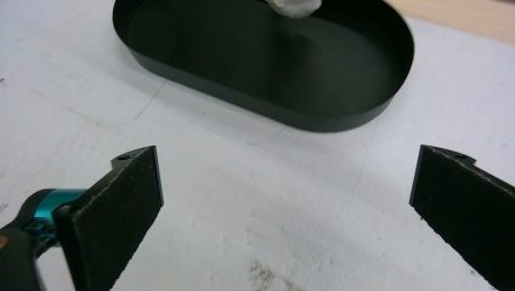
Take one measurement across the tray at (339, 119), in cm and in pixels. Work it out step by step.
Actual size ≈ 24.9 cm
Edges: (142, 66), (411, 66)
Size in the image = 411 - 142 = 269 px
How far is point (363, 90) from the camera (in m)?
0.245
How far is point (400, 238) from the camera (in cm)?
19.4
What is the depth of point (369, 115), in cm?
21.6
